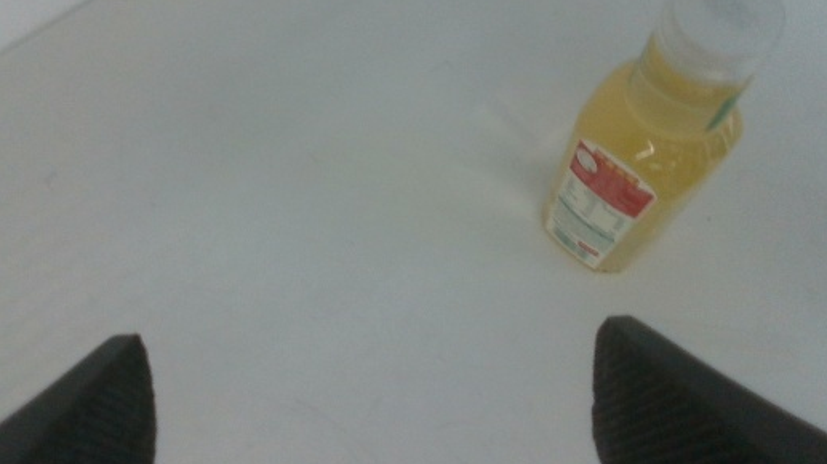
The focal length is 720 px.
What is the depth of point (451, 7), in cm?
52.5
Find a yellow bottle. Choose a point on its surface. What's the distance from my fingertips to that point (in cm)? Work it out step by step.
Where the fingertips would meet: at (381, 384), depth ≈ 11.9 cm
Yellow bottle: at (653, 133), depth ≈ 29.4 cm
Ahead = object depth − fingertip depth = 29.4 − 11.9 = 17.5 cm
Right of the fingertips ≈ 11.6 cm
Down from the fingertips ≈ -5.6 cm
Distance = √(ahead² + right² + down²) = √(17.5² + 11.6² + (-5.6)²) = 21.7 cm
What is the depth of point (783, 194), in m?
0.43
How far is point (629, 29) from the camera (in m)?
0.50
